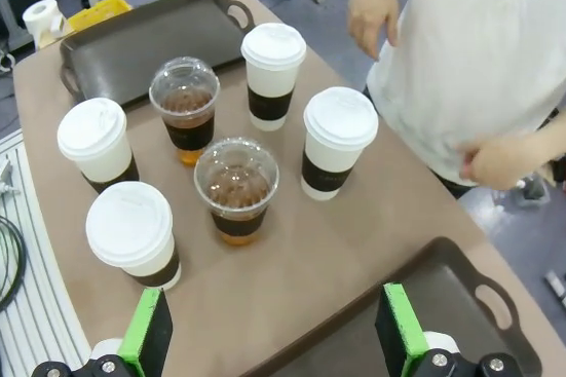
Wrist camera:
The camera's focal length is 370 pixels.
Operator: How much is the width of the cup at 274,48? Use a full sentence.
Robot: A gripper closing on the cup at 274,48 needs an opening of about 73 mm.
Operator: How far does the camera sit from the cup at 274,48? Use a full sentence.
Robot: The cup at 274,48 sits 478 mm from the camera.
